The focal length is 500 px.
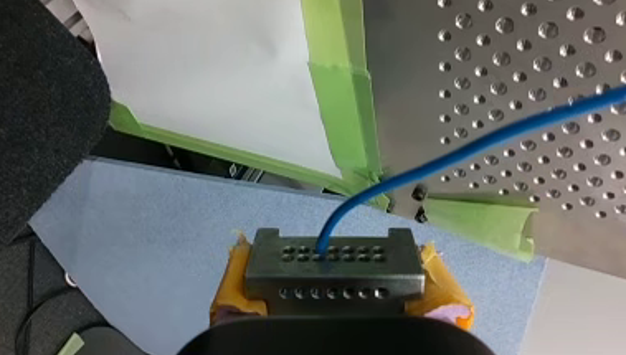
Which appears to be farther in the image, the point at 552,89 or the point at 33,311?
the point at 33,311

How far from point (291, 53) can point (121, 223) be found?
376 millimetres

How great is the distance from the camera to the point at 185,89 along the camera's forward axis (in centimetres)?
44.2

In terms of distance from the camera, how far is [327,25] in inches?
12.01

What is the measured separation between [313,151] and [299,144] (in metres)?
0.013

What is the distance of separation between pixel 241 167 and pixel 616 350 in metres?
0.413

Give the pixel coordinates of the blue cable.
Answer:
[501, 131]

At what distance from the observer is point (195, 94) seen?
44.0 cm

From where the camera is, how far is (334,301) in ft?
0.385

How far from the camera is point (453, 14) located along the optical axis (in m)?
0.259

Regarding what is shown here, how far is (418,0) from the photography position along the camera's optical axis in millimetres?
263

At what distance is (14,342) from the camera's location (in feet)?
2.354

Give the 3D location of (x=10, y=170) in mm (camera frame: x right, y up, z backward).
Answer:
(-271, 6, -455)

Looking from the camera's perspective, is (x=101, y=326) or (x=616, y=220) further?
(x=101, y=326)

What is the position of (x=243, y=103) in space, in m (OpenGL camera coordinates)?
(-0.057, 0.061, -0.414)

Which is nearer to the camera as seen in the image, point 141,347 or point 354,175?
point 354,175

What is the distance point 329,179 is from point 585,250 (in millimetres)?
211

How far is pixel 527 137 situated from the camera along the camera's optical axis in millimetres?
299
